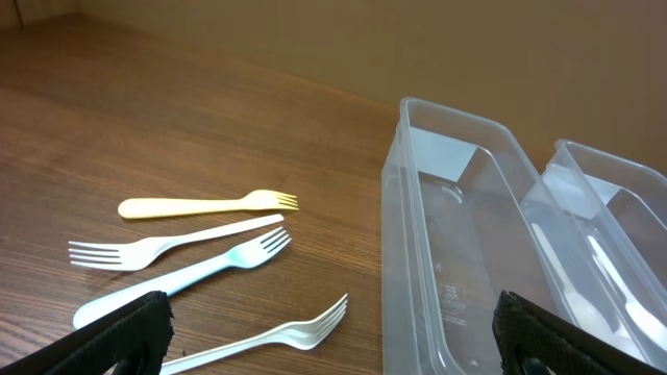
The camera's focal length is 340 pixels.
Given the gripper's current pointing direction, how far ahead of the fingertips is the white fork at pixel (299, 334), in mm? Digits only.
101
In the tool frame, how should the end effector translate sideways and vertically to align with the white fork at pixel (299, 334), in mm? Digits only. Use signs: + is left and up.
(+24, -130)
